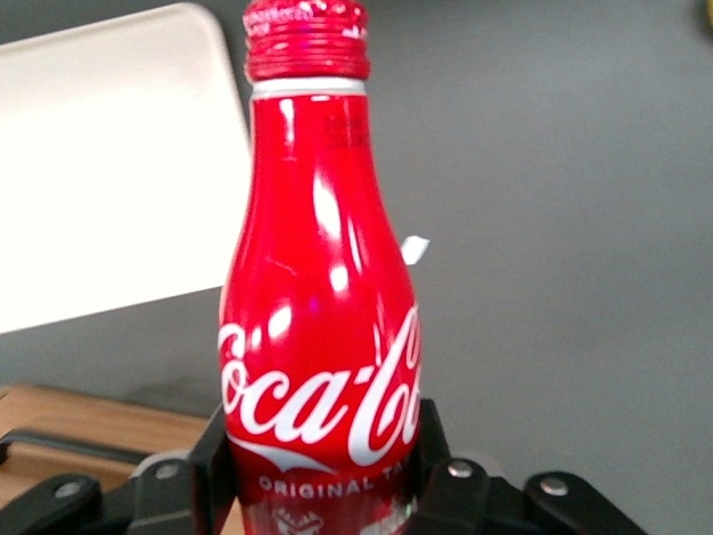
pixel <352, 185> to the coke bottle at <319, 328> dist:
31 mm
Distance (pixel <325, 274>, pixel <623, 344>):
525 mm
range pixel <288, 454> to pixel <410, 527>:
35 mm
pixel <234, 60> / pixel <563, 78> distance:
314 mm
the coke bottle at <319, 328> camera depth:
103 mm
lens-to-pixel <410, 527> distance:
83 mm
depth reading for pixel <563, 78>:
480 mm
